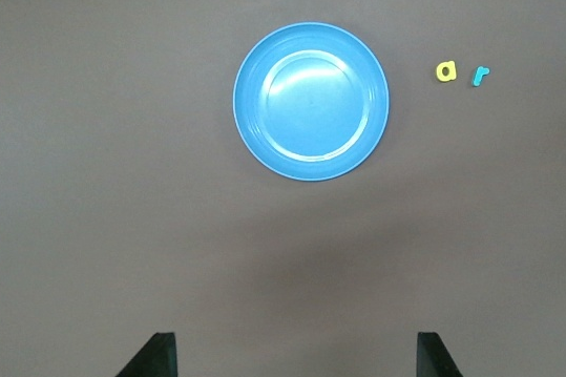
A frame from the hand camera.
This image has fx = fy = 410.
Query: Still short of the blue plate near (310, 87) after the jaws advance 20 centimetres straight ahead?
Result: Yes.
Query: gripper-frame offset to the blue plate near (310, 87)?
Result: Left 0.8 centimetres; up 15.9 centimetres; forward 37.8 centimetres.
